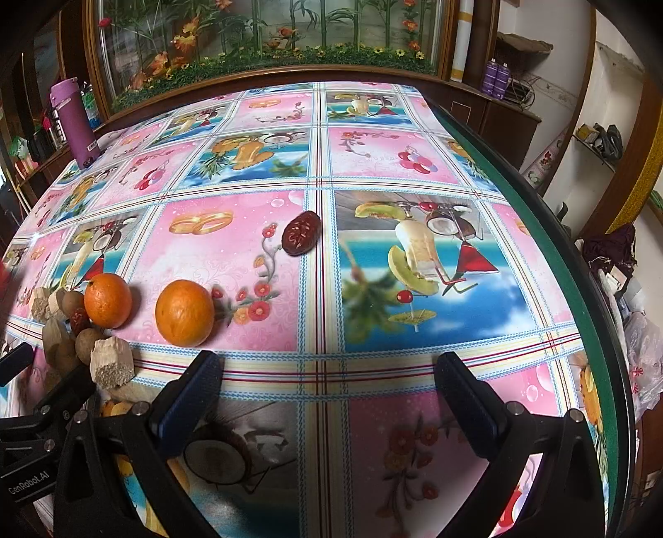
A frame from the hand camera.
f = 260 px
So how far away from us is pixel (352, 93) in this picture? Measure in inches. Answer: I'd say 13.5 inches.
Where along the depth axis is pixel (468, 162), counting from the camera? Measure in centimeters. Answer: Depth: 24.0 centimeters.
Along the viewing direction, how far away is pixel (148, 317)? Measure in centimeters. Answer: Roughly 12.3 centimeters.
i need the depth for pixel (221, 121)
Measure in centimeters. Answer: Maybe 31.4 centimeters.
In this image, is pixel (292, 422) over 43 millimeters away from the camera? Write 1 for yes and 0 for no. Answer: 1
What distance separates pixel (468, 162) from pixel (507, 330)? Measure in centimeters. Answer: About 21.2 centimeters apart.
